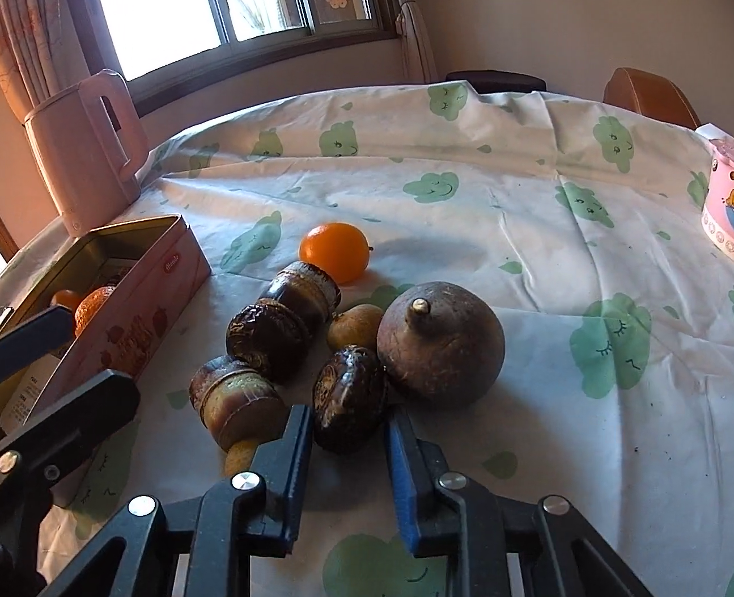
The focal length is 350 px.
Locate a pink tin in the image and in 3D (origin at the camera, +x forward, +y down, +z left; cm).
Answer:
[154,273], at (18.1, -1.7, 12.7)

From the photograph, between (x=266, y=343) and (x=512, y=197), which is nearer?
(x=266, y=343)

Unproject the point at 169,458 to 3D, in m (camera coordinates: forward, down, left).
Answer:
(0.127, 0.072, 0.089)

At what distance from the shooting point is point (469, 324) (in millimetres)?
115

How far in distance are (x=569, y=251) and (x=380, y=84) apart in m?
2.055

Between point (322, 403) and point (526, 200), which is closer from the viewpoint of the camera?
point (322, 403)

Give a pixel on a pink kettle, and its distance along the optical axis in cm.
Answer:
(86, 154), 32.4 cm

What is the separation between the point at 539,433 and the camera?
117 millimetres

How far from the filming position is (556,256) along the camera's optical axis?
0.605ft

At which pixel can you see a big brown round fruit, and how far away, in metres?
[440,349], 0.113 metres

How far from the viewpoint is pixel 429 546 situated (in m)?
0.062

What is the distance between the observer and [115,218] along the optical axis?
1.272ft

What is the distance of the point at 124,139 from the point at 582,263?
0.516 m

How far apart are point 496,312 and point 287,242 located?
14.9 cm

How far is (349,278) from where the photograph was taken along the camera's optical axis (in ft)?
0.627

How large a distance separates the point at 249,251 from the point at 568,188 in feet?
0.859

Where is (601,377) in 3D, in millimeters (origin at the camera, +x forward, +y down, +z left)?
(126, 32, -105)

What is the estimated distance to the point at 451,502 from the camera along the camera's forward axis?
2.73 inches

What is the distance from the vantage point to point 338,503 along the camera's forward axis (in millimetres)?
111

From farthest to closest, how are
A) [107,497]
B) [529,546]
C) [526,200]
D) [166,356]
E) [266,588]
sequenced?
1. [526,200]
2. [166,356]
3. [107,497]
4. [266,588]
5. [529,546]
